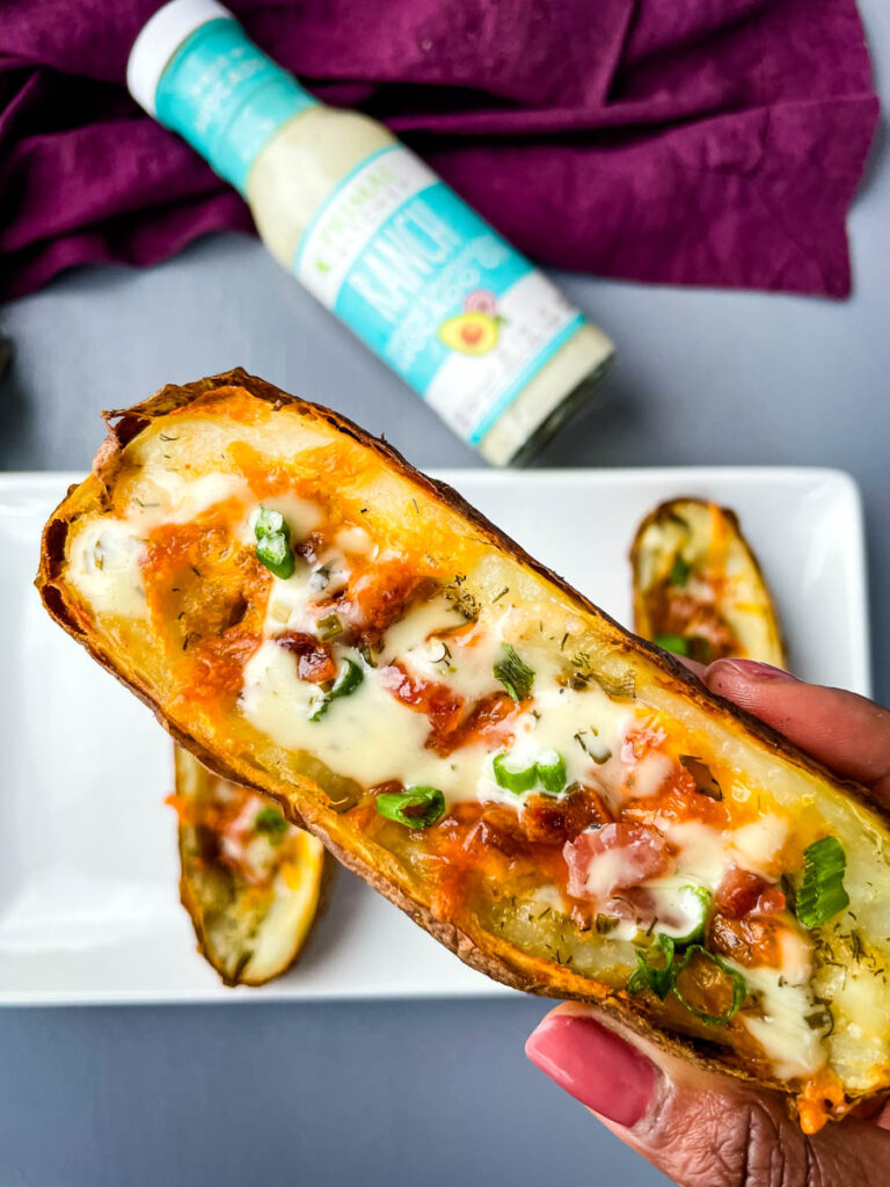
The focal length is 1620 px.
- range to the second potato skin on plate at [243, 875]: 513 mm
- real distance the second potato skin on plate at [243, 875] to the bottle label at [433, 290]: 195 mm
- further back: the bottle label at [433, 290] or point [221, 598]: the bottle label at [433, 290]
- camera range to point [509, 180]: 562 mm
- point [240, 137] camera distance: 515 mm
